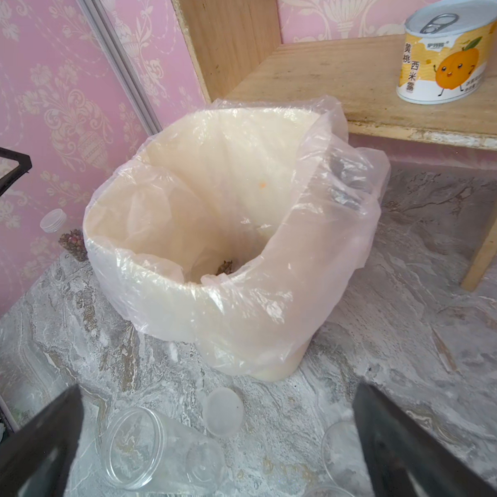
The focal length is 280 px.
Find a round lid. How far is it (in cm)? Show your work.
Position in the image: (222, 413)
Edge pixels: (203, 412), (244, 412)
Span in pixels = 244 − 203 = 41 px
True span ≈ 5.8 cm
Distance from the camera = focal length × true span ÷ span in pixels = 280 × 5.8 ÷ 41 = 39.6 cm
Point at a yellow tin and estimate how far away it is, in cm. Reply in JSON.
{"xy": [452, 30], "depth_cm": 24.8}
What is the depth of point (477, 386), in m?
0.312
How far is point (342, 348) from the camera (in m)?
0.380
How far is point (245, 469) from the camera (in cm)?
33.7
